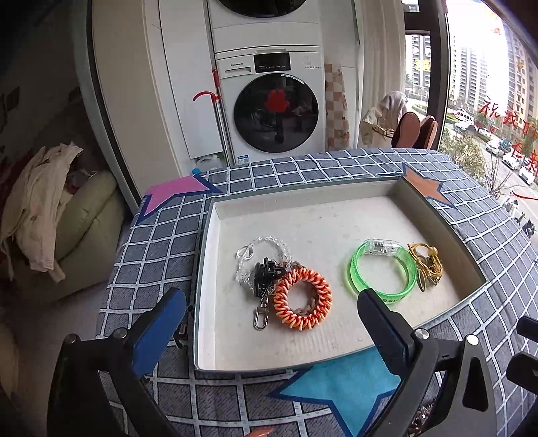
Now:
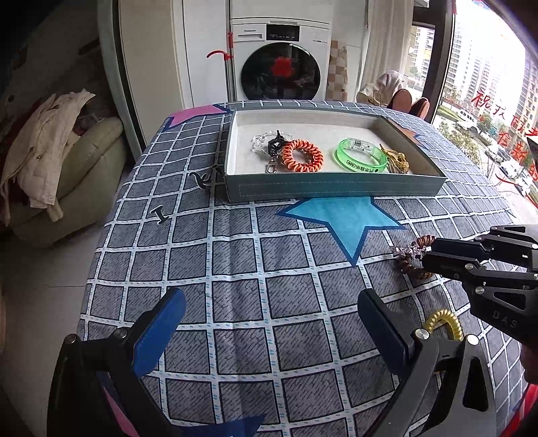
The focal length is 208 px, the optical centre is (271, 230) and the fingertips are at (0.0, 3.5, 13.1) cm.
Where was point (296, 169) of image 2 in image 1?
[294, 325]
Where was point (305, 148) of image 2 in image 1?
[307, 280]
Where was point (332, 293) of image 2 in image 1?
out of view
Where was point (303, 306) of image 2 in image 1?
out of view
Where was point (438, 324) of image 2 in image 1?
out of view
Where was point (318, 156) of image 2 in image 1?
[325, 294]
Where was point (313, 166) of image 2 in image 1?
[317, 317]
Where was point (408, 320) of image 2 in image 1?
out of view
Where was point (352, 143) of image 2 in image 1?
[371, 247]
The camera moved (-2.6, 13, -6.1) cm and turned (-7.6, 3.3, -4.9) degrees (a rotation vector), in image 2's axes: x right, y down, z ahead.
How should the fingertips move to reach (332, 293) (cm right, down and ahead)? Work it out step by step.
In image 1: out of view, so can't triangulate
Depth ≈ 15.3 cm
Right of the camera ≈ 4.8 cm
Down from the camera ≈ 5.0 cm
From the fingertips = (right, down, depth) - fingertips = (4.8, 5.0, 15.3) - (0.0, 3.5, 13.1) = (4.8, 1.5, 2.2) cm
Would closing now pinch that exact spot? no
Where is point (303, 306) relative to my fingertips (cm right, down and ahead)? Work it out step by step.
In image 1: out of view, so can't triangulate
Depth ≈ 14.6 cm
Right of the camera ≈ 2.4 cm
Down from the camera ≈ 5.7 cm
From the fingertips = (right, down, depth) - fingertips = (2.4, 5.7, 14.6) - (0.0, 3.5, 13.1) = (2.4, 2.2, 1.5) cm
Would closing now pinch that exact spot? no
